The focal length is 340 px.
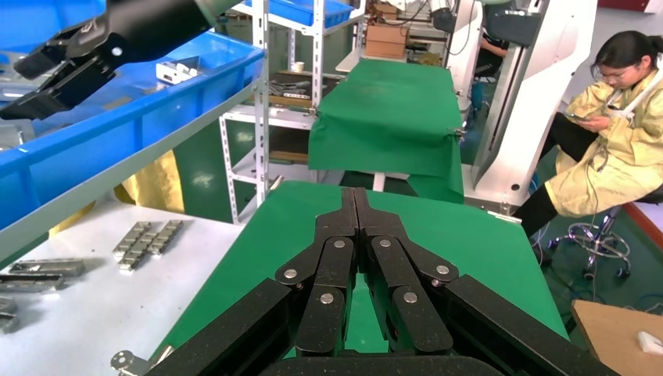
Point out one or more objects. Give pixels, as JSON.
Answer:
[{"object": "seated person", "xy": [617, 133]}]

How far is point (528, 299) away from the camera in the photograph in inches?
19.27

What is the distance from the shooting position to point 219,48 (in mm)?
556
